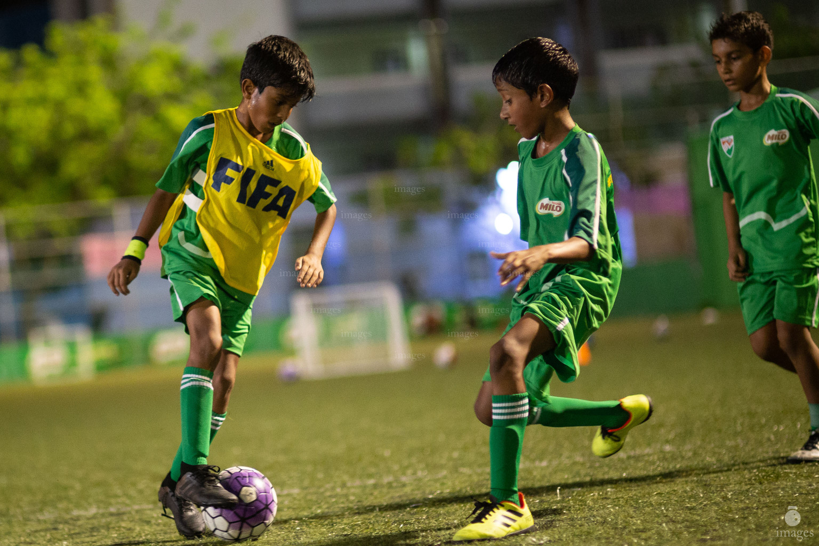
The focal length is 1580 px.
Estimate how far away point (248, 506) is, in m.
5.89
